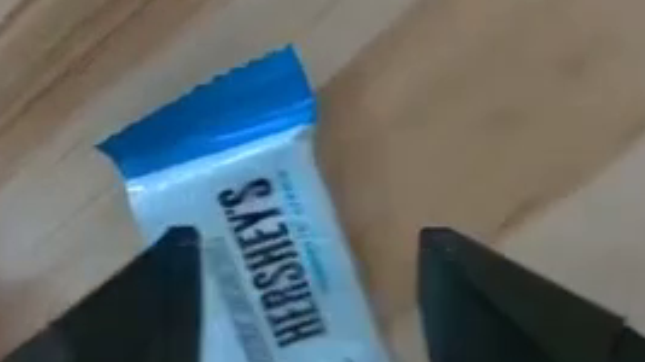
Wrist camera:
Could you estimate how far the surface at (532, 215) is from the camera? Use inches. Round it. approximately 5 inches
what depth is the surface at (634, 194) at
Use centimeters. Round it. approximately 14 centimeters
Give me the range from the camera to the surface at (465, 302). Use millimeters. approximately 91 millimeters
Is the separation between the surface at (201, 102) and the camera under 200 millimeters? yep
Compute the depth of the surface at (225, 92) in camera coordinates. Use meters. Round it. approximately 0.12 meters
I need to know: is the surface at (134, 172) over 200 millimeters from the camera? nope
